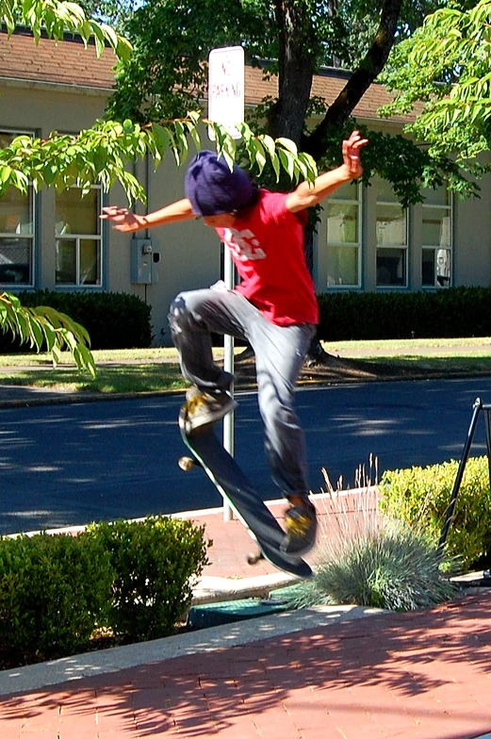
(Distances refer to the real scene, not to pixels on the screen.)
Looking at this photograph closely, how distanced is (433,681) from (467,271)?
29.4 meters

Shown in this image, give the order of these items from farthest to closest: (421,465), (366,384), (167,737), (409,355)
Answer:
(409,355)
(366,384)
(421,465)
(167,737)

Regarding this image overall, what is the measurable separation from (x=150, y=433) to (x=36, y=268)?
12694 mm

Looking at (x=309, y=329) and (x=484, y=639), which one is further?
(x=484, y=639)

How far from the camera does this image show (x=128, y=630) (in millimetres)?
6086

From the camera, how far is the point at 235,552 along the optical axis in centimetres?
790

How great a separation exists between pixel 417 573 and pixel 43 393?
10963mm

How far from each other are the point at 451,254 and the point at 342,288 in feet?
13.9

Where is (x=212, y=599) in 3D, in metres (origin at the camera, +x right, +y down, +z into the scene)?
(-0.18, 1.29, 6.74)

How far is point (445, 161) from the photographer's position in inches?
843

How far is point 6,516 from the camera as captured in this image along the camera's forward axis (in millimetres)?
9141

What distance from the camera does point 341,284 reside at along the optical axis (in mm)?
31328

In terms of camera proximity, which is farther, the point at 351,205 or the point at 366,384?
the point at 351,205

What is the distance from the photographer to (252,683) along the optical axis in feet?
17.0

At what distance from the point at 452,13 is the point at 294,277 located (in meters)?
3.81

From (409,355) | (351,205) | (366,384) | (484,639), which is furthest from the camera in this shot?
(351,205)

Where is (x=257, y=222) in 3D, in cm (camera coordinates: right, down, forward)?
(5, -57, 471)

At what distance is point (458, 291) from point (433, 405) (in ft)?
51.3

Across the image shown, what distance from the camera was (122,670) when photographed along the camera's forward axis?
5363mm

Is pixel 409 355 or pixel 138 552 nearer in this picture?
pixel 138 552

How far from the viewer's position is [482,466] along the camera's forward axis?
26.3 feet

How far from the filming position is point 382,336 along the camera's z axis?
30.0m

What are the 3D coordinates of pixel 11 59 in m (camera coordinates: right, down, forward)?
(-4.90, -6.49, 25.20)
